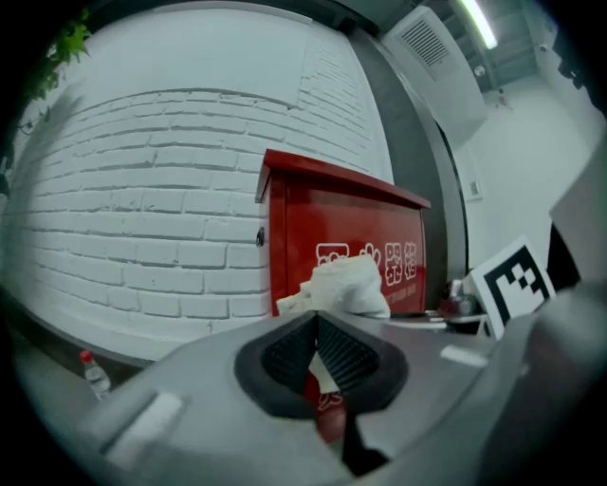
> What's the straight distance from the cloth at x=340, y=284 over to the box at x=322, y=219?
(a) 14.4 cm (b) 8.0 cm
b
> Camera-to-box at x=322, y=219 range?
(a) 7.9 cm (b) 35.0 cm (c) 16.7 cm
c
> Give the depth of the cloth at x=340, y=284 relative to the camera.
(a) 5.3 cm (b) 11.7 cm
b
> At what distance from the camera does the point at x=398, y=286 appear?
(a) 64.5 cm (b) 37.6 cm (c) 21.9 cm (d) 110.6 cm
c
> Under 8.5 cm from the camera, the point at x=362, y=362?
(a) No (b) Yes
b
